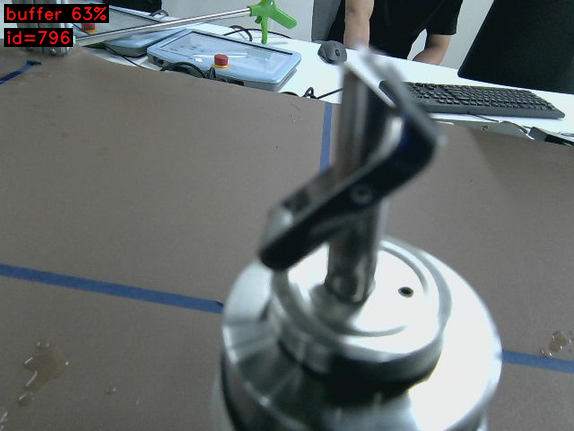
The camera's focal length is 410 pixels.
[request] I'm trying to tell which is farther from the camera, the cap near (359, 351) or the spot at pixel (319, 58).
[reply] the spot at pixel (319, 58)
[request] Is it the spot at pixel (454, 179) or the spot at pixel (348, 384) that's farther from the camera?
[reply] the spot at pixel (454, 179)
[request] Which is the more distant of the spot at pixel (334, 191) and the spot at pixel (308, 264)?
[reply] the spot at pixel (308, 264)
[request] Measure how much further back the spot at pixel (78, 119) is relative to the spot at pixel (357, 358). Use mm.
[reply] 332 millimeters
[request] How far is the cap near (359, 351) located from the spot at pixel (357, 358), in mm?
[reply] 2 millimeters
